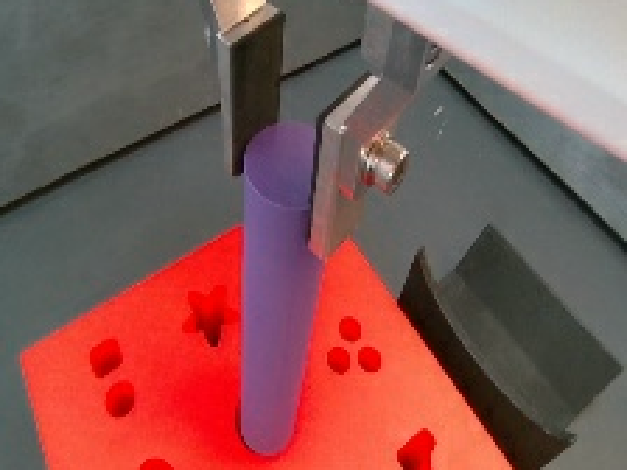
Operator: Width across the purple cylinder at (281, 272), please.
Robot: 2.8cm
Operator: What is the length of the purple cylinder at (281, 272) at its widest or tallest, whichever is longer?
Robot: 14.4cm
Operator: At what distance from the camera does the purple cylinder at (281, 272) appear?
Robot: 15.7cm
